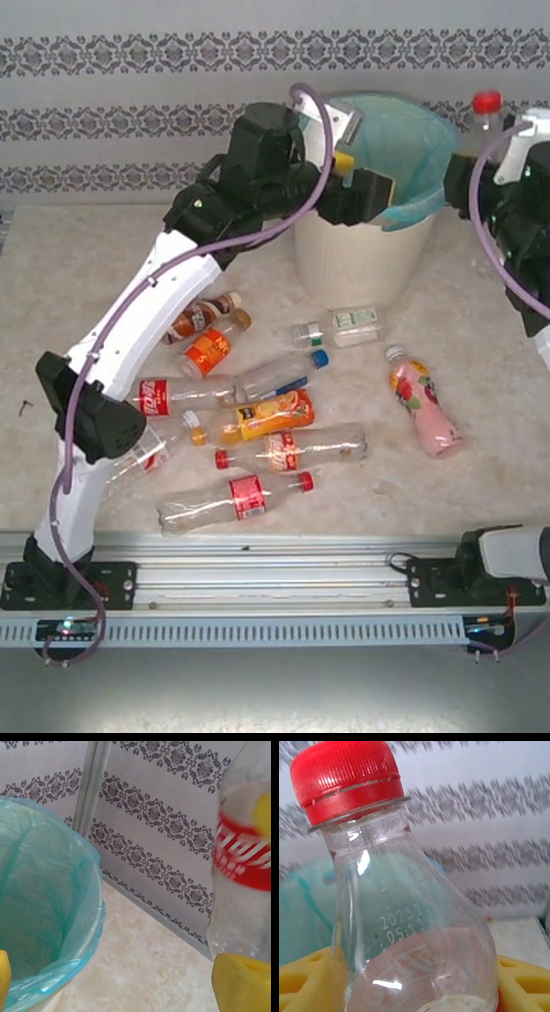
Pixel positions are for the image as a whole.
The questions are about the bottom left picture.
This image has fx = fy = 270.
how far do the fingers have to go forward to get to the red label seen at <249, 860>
approx. 7.0 centimetres

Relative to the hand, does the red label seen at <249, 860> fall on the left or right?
right

